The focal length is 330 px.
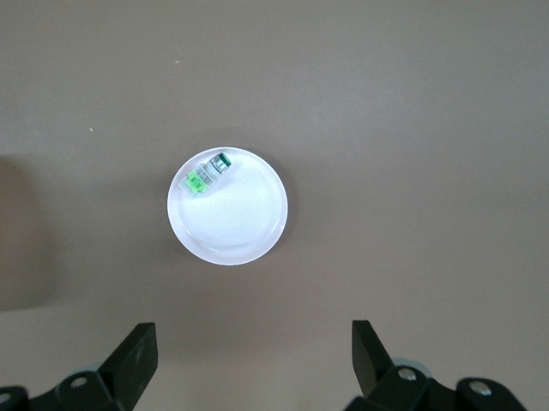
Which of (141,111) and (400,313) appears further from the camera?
(400,313)

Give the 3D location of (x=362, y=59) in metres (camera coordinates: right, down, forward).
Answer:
(0.124, -0.214, 0.479)

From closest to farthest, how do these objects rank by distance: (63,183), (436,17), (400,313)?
(436,17), (63,183), (400,313)

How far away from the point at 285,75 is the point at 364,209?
236mm

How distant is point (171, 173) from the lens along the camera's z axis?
513mm

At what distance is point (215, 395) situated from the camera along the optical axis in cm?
58.9

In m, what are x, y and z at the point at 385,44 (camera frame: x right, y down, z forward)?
(0.157, -0.234, 0.475)

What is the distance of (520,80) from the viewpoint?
48.3 cm

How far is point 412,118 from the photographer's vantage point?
494 mm

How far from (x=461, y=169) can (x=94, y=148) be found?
0.564m

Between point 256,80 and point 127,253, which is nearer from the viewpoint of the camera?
point 256,80

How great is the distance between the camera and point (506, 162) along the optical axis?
19.90 inches

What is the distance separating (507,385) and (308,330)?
1.212 ft

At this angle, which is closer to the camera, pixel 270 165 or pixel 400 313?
pixel 270 165

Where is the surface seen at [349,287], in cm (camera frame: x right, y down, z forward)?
(12.0, 13.3, 54.7)

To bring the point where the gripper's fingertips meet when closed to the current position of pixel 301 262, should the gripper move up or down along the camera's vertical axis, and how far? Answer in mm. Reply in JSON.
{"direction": "down", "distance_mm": 31}

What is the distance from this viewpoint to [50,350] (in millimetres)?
574

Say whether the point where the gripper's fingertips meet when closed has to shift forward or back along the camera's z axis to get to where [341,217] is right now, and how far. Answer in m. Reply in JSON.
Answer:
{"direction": "forward", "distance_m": 0.361}

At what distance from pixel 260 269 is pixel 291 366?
189mm

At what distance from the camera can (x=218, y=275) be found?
54.5 cm

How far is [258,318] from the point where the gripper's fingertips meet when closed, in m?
0.417

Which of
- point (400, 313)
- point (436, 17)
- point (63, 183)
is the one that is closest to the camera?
point (436, 17)

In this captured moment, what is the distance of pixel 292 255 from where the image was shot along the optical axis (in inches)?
21.15

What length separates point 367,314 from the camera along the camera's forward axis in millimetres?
557

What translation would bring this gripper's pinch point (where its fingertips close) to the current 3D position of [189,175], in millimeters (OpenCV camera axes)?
(-117, -105, 321)

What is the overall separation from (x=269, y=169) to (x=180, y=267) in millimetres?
218

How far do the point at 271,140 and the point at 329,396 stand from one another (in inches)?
18.04
